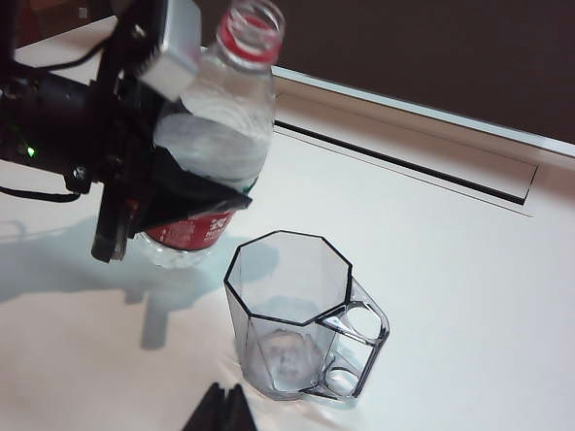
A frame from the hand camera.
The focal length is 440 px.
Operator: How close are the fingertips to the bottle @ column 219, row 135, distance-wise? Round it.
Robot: 18 centimeters
